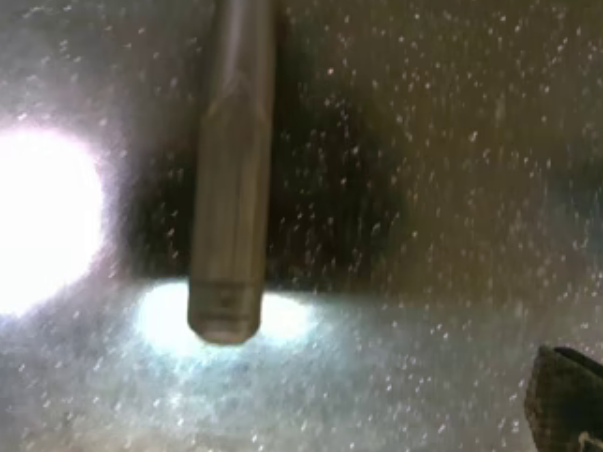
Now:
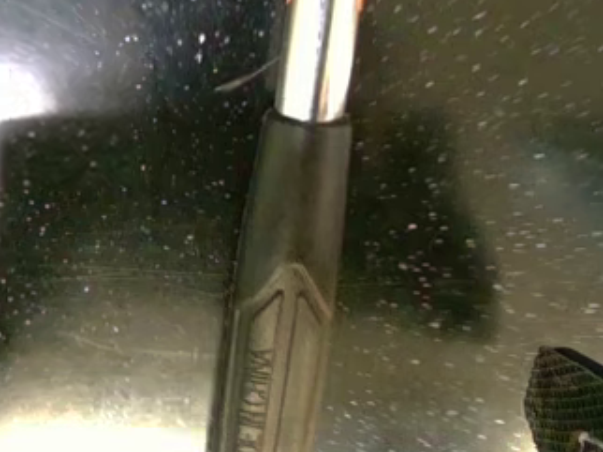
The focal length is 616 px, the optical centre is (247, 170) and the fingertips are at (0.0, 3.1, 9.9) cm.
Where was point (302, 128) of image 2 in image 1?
out of view
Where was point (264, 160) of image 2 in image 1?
[220, 7]
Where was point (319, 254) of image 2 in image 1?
[257, 66]
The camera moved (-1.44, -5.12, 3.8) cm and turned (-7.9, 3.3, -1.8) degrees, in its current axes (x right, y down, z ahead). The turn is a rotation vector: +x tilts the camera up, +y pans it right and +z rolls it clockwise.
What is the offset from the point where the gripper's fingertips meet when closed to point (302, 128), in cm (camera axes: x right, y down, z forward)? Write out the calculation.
Same point in image 1: out of view, so can't triangulate
Depth by eye: about 8.6 cm
Right of the camera = (x - centre x) * depth / focal length = (302 - 247) * 8.6 / 616 = 0.8 cm
Down from the camera = (y - centre y) * depth / focal length = (128 - 170) * 8.6 / 616 = -0.6 cm
From the fingertips = (right, down, depth) - fingertips = (0.8, -0.6, 8.6) - (0.0, 3.1, 9.9) = (0.8, -3.7, -1.3) cm
If I closed now, would that point be between the fingertips? no
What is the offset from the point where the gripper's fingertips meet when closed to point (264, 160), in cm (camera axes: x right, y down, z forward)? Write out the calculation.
Same point in image 1: (220, 7)
Lens distortion: small
Without the rotation = (220, 7) rotated by (7.9, -3.3, 1.8) degrees = (189, -90)
Disparity in y = -90 - 160 = -250 px
Pixels from centre = -90 - 170 = -260 px
Depth = (focal length * move down - pixels from centre * move ahead) / disparity = (616 * (-5.12) - (-260) * 3.8) / (-250) = (-3153.92 - (-988)) / (-250) = -2165.92 / (-250) = 8.7 cm
Right of the camera = (x - centre x) * depth / focal length = (264 - 247) * 8.7 / 616 = 0.2 cm
Down from the camera = (y - centre y) * depth / focal length = (160 - 170) * 8.7 / 616 = -0.1 cm
From the fingertips = (right, down, depth) - fingertips = (0.2, -0.1, 8.7) - (0.0, 3.1, 9.9) = (0.2, -3.2, -1.2) cm
If I closed now, would that point be between the fingertips? no
